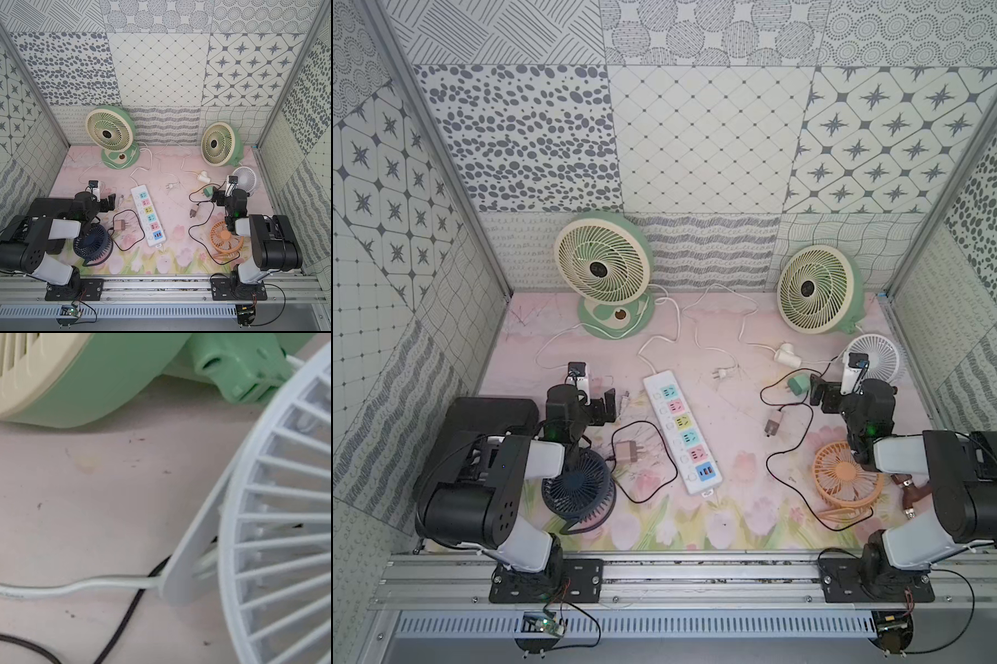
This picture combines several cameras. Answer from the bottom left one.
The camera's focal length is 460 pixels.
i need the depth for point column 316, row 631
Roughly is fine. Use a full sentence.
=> Point column 316, row 631 lies at roughly 139 mm from the camera.
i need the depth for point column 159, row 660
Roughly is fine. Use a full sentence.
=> Point column 159, row 660 lies at roughly 192 mm from the camera.
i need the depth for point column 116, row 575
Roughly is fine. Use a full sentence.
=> Point column 116, row 575 lies at roughly 214 mm from the camera.
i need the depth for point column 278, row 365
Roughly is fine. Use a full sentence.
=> Point column 278, row 365 lies at roughly 236 mm from the camera.
